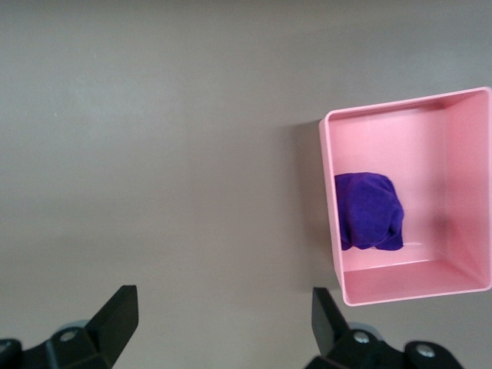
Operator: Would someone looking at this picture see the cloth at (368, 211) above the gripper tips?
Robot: yes
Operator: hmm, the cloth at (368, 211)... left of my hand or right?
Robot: right
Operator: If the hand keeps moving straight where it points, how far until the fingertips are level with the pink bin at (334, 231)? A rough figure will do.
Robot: 33cm
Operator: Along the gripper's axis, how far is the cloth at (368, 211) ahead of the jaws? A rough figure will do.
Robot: 35cm
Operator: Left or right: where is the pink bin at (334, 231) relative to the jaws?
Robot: right
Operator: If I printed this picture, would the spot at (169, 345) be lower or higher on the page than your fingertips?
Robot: lower
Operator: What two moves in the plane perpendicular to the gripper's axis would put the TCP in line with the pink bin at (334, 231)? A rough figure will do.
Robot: 16cm right, 5cm down
